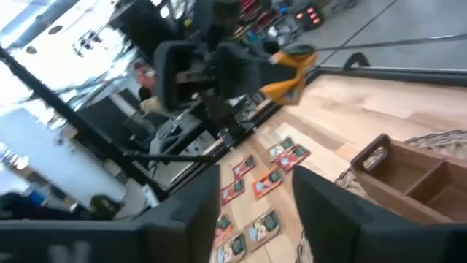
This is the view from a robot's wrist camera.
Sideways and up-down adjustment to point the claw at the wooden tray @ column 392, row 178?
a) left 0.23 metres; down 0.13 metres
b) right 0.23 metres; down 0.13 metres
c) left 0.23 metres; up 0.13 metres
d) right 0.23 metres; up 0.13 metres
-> b
